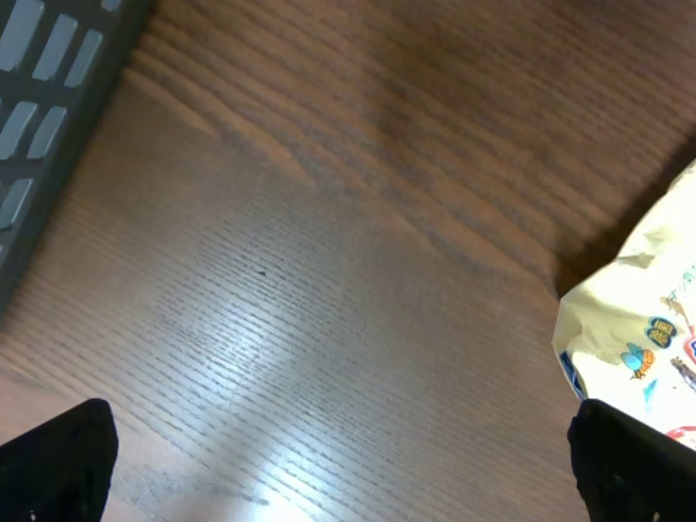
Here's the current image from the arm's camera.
Question: Looking at the image, how far left or right of the fingertips is the packet at <674, 341>?
Answer: Right by 16.2 cm

Question: How far must the jaws travel forward to reach the level of the packet at <674, 341>?
Answer: 11.4 cm

